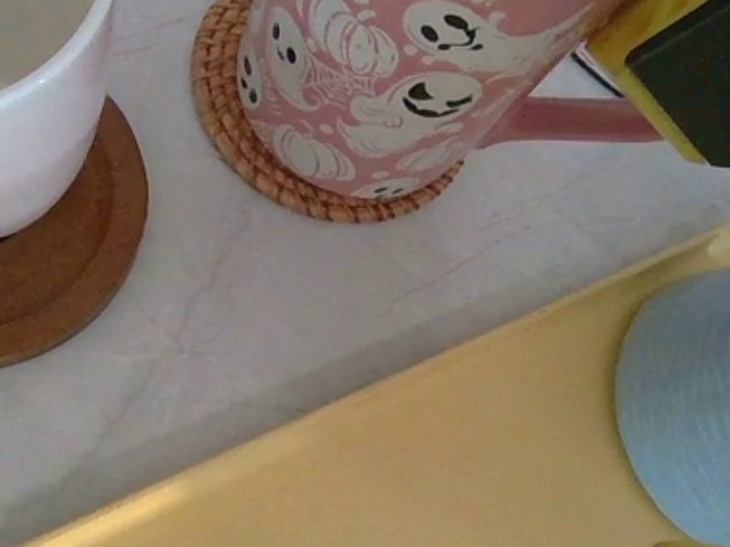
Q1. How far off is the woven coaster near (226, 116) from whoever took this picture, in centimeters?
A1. 25.9cm

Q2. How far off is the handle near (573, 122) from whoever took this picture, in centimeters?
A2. 24.3cm

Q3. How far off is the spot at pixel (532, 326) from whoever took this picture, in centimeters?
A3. 27.5cm

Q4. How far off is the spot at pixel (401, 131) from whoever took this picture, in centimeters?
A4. 21.4cm

